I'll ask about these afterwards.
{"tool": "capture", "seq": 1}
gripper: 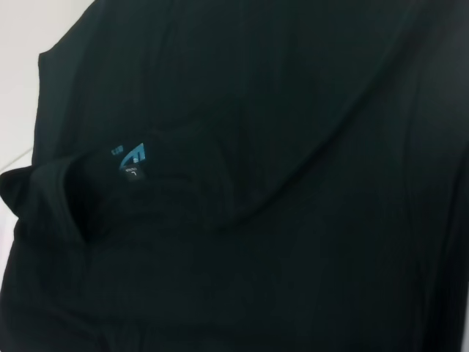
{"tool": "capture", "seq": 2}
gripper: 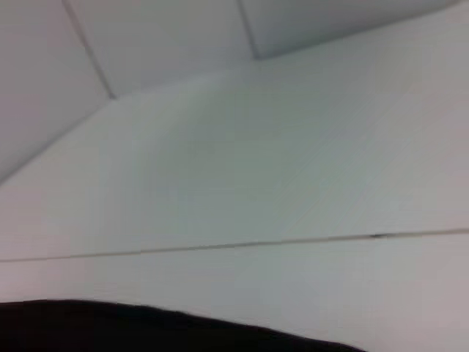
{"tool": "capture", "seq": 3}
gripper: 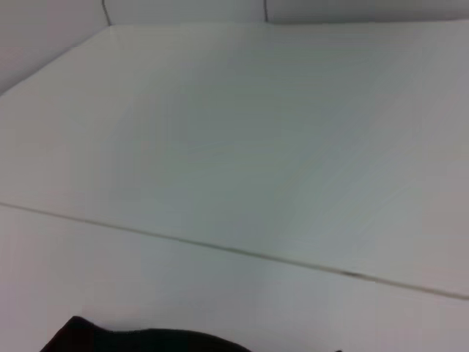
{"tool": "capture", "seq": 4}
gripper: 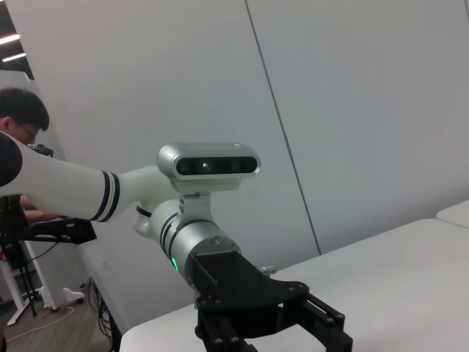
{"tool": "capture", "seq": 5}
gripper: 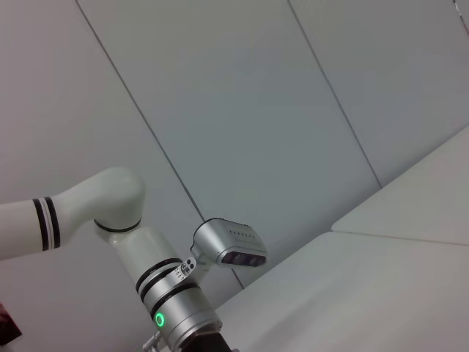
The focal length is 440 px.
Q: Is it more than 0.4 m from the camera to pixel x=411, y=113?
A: Yes.
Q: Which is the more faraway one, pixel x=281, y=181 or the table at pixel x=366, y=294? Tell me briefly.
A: Pixel x=281, y=181 is farther.
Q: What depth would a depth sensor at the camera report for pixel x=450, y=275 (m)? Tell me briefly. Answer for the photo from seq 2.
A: Its depth is about 0.285 m.
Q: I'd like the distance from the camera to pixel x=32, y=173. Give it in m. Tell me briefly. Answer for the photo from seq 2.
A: About 0.794 m.
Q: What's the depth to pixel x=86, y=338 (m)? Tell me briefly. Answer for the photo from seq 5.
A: 0.821 m or so.
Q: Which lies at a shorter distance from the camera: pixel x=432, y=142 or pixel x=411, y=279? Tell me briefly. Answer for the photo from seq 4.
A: Pixel x=411, y=279 is closer to the camera.
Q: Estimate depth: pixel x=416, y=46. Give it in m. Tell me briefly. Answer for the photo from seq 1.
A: Its depth is about 0.230 m.
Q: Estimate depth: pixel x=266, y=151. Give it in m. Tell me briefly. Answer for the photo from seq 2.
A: About 0.534 m from the camera.
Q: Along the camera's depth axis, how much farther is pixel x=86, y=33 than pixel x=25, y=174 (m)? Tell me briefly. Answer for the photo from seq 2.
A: 0.156 m.
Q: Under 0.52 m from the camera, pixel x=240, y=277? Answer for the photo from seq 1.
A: Yes.
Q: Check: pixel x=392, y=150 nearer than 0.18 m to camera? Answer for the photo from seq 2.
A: No.
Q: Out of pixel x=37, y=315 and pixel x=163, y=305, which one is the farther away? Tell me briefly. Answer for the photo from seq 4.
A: Pixel x=37, y=315 is more distant.
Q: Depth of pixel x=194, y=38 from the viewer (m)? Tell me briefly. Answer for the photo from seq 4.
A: The depth is 0.762 m.
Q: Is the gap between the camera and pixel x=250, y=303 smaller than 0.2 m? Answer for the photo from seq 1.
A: No.
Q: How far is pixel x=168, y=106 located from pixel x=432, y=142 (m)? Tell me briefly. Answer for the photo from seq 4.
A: I'd say 0.491 m.
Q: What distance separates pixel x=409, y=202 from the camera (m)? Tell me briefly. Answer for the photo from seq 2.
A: Maybe 0.360 m.
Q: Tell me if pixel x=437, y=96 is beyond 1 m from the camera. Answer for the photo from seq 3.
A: No.
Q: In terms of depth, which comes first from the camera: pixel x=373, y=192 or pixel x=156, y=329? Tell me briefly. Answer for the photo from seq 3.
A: Pretty sure it's pixel x=156, y=329.
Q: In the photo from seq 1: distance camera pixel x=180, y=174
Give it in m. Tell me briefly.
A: It's roughly 0.336 m from the lens.
